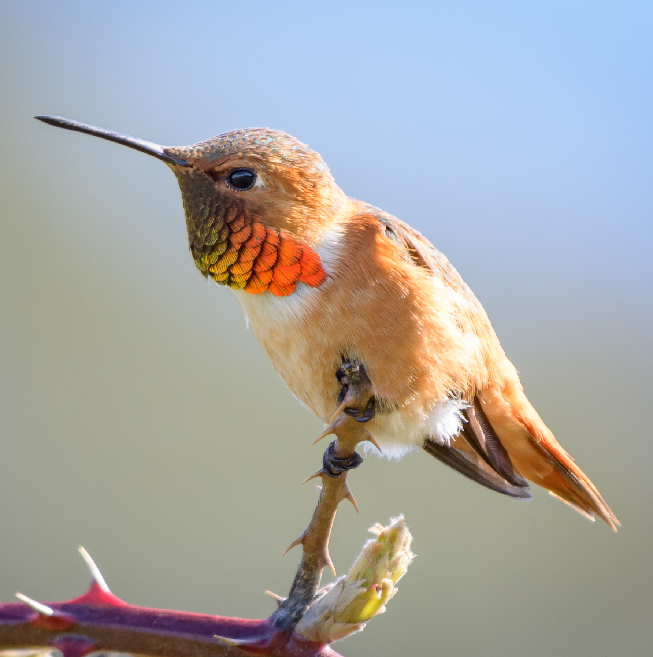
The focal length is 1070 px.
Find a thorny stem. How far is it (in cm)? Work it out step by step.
Position in the image: (326, 510)
Opposite edges: (290, 628), (363, 370)
Apparent size = sqrt((363 - 290)^2 + (628 - 370)^2) = 268 px
True size: about 2.7 cm
Depth = focal length * true size / apparent size = 1070 * 2.7 / 268 = 10.8 cm
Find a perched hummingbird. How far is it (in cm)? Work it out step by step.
Position in the image: (359, 309)
Opposite edges: (40, 116), (615, 526)
Apparent size = sqrt((615 - 40)^2 + (526 - 116)^2) = 706 px
True size: about 8.3 cm
Depth = focal length * true size / apparent size = 1070 * 8.3 / 706 = 12.6 cm
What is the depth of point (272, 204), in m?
0.12
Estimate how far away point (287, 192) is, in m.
0.12
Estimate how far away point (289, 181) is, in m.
0.12
